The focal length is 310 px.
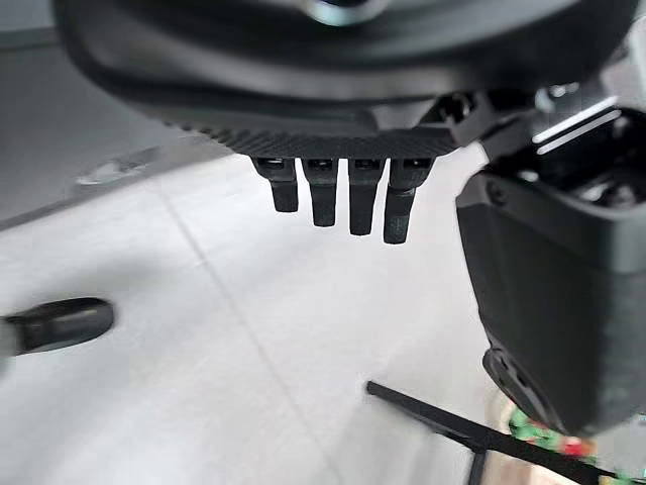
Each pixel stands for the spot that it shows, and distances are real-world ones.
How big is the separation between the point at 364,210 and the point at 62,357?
1.668ft

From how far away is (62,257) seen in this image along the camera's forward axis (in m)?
0.430

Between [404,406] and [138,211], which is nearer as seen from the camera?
[138,211]

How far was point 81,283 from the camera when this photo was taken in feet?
1.446

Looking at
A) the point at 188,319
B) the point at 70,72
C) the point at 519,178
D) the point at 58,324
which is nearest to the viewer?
the point at 519,178

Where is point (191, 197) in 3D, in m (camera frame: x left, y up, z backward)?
(0.253, 0.095, -0.527)

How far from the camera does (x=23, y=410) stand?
1.294 ft

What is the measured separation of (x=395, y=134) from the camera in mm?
70

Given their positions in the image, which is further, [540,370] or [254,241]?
[254,241]

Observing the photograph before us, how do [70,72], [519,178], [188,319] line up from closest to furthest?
[519,178] < [70,72] < [188,319]

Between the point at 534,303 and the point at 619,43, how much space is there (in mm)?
51

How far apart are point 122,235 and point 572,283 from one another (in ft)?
1.828

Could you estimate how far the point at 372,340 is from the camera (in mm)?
725

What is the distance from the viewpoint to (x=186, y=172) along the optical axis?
20.69 inches

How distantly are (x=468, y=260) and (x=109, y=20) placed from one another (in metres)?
0.089

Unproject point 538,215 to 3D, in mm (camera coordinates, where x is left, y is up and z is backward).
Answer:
(-40, 7, -60)

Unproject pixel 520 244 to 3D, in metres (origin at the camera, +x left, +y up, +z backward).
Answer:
(-0.040, 0.002, -0.067)

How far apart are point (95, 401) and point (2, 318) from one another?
16.1cm

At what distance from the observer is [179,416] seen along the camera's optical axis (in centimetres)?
48.9

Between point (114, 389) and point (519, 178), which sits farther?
point (114, 389)

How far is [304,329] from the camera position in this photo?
2.057ft

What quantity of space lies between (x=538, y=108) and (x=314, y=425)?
68.0 centimetres

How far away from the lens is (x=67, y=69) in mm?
220
